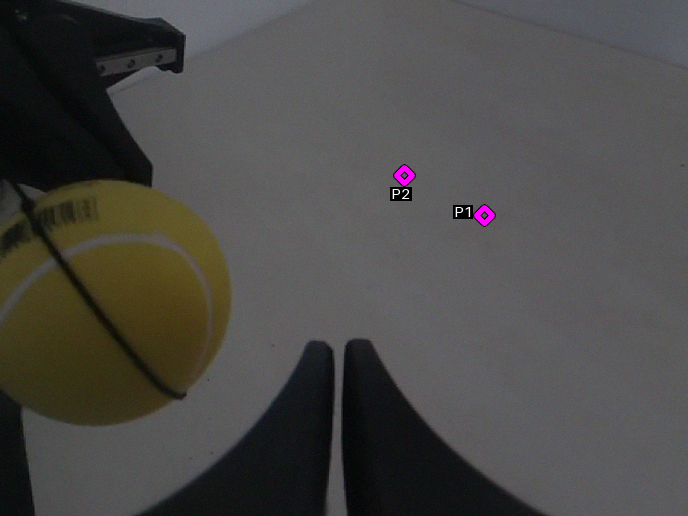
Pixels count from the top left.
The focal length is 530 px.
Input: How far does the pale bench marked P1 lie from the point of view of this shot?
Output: 465 millimeters
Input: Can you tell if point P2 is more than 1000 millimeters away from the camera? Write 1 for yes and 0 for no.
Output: 0
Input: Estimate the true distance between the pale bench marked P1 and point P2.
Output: 101 millimeters
